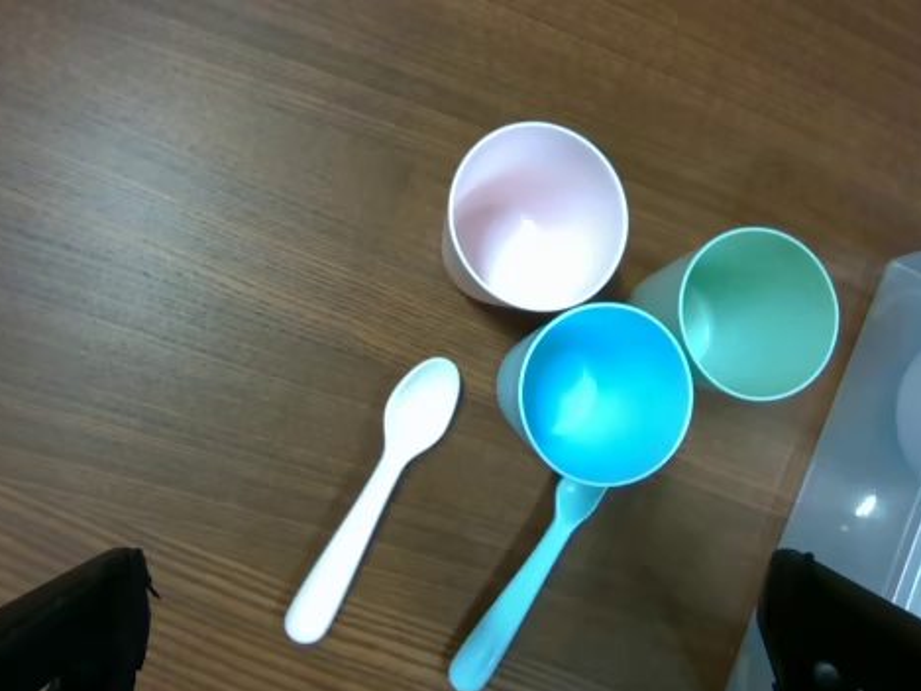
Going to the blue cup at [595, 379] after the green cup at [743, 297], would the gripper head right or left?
left

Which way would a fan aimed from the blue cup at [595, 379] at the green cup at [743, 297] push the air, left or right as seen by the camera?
right

